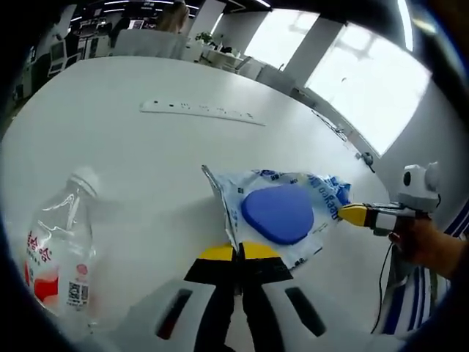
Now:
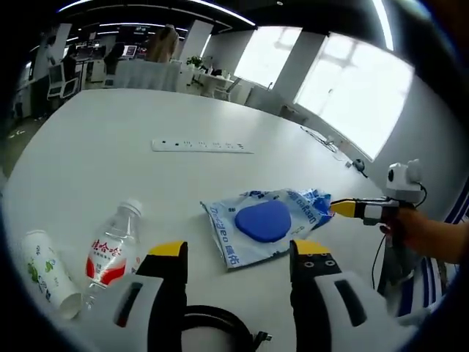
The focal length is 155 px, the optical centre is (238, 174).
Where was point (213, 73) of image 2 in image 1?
[223, 50]
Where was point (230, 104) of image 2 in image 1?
[239, 77]
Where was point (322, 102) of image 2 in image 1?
[334, 89]
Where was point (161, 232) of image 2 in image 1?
[128, 221]
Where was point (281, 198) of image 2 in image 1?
[300, 183]
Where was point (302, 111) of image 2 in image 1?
[313, 95]
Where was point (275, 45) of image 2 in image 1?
[289, 27]
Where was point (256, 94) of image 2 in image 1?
[266, 74]
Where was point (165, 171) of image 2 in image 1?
[149, 135]
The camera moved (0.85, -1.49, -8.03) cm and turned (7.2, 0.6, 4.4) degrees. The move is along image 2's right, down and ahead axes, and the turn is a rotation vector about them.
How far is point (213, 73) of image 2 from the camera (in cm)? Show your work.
Same point in image 1: (223, 50)
Lens distortion: too large to triangulate
Estimated depth ≈ 294.5 cm
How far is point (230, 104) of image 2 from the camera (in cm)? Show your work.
Same point in image 1: (239, 77)
Lens distortion: too large to triangulate
Estimated depth ≈ 91.8 cm
